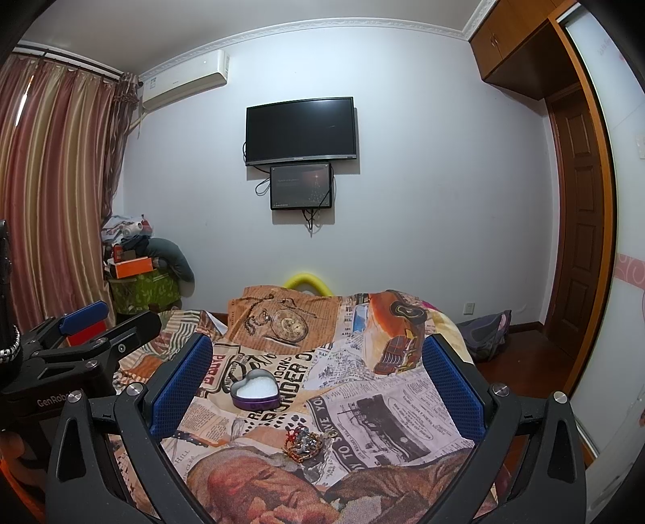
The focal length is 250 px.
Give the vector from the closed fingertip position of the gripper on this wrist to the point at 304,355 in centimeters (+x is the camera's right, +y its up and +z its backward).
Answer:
(-2.6, -18.7, -46.7)

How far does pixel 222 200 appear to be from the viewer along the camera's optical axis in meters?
1.678

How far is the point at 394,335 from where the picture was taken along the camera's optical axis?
752 millimetres

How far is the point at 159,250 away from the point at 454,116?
7.606 feet

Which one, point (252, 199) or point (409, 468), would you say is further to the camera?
point (252, 199)

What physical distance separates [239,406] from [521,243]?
2.074 meters

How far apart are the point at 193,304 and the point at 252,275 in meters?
0.623

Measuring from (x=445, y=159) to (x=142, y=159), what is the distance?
2464 millimetres

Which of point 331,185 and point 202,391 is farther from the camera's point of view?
point 331,185

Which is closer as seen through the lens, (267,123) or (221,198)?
(267,123)

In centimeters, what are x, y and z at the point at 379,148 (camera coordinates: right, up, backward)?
(42.6, 77.1, -146.7)

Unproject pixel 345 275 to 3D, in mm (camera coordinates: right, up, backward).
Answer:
(210, -61, -1673)

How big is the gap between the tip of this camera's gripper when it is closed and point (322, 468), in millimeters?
245

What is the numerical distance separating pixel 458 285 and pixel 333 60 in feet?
6.186

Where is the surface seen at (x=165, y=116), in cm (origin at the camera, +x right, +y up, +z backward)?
(-130.3, 131.3, -159.3)

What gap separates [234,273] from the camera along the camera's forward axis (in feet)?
5.828

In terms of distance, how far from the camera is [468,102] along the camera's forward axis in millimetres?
1276

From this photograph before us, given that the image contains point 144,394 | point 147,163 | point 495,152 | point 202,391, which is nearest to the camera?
point 144,394

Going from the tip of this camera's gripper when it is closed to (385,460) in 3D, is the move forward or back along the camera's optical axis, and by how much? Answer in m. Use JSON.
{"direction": "forward", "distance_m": 0.120}

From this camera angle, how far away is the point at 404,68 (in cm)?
129.6

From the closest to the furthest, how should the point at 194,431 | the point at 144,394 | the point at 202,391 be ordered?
1. the point at 144,394
2. the point at 194,431
3. the point at 202,391

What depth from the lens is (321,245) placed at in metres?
1.654

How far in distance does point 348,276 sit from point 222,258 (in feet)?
3.039

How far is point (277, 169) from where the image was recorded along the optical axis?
59.51 inches

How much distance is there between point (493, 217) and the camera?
4.705ft

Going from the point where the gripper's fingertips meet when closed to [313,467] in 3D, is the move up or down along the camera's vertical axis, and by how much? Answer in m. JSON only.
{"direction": "down", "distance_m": 0.221}

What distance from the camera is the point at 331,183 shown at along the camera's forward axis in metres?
1.491
